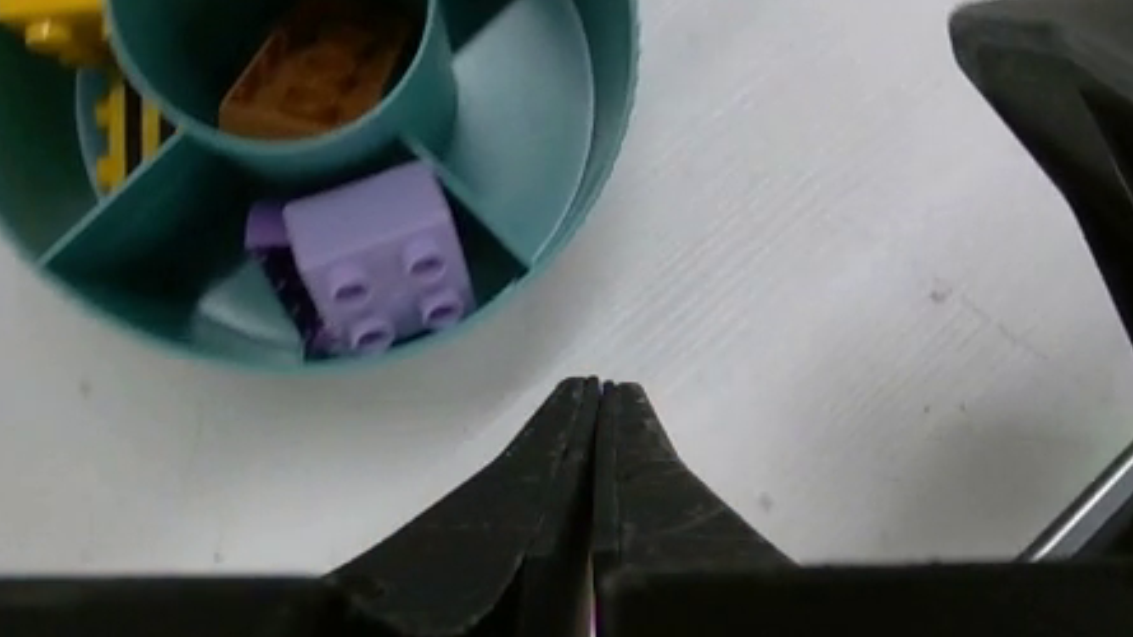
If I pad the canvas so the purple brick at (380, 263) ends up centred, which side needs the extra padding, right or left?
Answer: left
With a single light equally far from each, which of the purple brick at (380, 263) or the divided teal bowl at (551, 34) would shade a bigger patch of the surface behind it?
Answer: the divided teal bowl
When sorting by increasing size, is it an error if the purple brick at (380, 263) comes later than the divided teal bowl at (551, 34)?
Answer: yes
